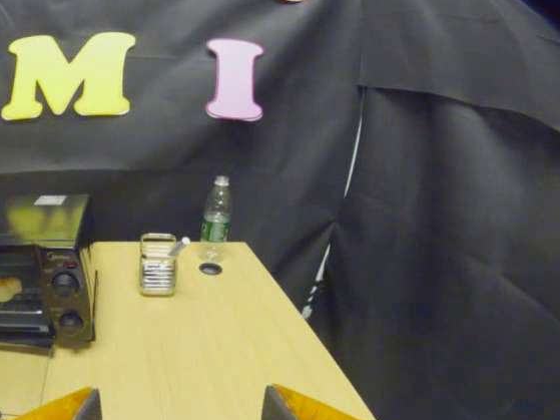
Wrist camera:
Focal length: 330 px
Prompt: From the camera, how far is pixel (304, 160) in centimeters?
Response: Around 106.2 centimeters.

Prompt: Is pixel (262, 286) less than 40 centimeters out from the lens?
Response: nope

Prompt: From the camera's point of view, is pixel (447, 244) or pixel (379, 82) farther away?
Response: Pixel (379, 82), it's more distant.

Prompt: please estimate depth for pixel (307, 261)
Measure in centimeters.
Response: Pixel (307, 261) sits about 120.4 centimeters away.

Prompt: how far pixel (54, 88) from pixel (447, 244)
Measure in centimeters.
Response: Best guess: 111.8 centimeters.

